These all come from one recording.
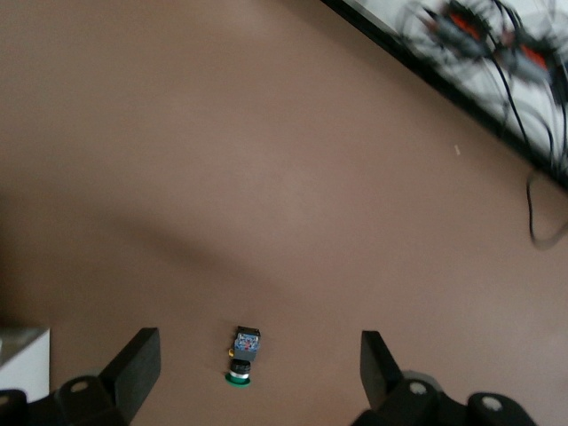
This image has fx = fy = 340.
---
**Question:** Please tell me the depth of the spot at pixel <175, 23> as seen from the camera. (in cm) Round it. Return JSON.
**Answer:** {"value_cm": 47}

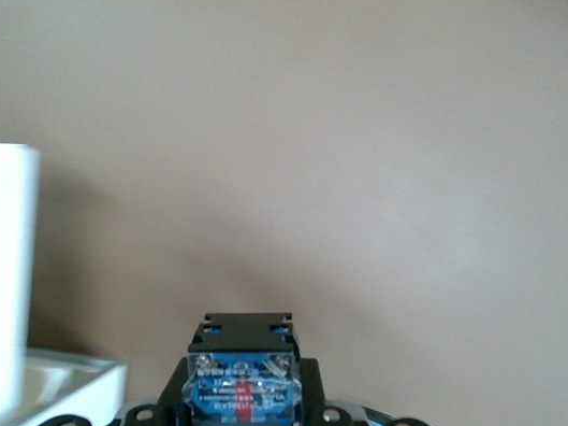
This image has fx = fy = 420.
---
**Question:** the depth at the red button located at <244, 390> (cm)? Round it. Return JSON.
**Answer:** {"value_cm": 13}

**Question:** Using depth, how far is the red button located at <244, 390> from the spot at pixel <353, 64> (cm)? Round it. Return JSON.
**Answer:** {"value_cm": 36}

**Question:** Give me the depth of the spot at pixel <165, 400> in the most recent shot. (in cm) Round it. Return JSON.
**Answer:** {"value_cm": 12}

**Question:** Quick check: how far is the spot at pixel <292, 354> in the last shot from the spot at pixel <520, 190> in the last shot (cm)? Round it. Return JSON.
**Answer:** {"value_cm": 35}

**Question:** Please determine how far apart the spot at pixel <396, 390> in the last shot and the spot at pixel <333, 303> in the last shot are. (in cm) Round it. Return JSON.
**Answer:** {"value_cm": 11}

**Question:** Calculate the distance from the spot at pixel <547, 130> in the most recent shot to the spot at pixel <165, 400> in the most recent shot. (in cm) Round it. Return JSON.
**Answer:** {"value_cm": 41}

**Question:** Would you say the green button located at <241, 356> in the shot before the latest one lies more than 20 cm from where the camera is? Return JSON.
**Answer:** {"value": true}

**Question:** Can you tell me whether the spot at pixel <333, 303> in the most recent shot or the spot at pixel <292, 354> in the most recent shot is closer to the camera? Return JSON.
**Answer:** {"value": "spot at pixel <292, 354> in the most recent shot"}

